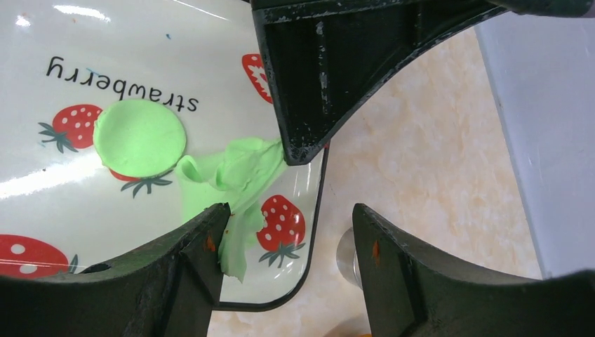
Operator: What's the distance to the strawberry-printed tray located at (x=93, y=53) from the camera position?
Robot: 232 mm
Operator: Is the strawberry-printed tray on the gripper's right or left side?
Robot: Left
